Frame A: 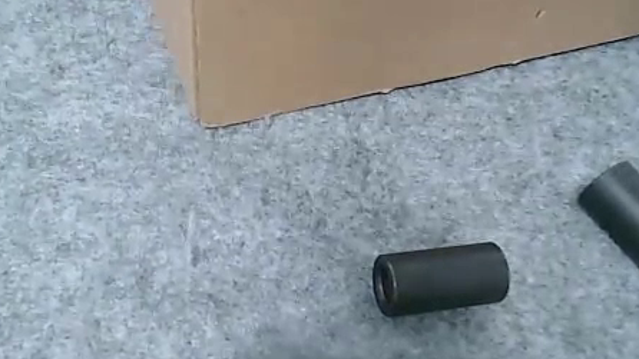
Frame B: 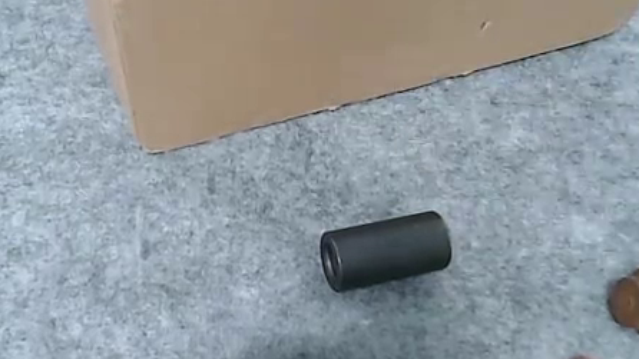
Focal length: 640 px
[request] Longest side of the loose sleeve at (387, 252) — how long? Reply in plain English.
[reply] Maybe 1.4 in.
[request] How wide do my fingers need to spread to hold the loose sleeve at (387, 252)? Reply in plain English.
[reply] roughly 0.7 in
